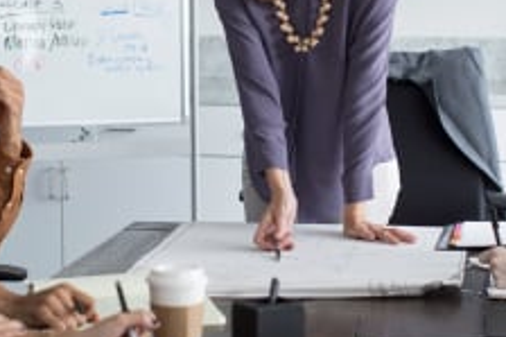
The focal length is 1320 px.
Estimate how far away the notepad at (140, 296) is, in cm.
179.0
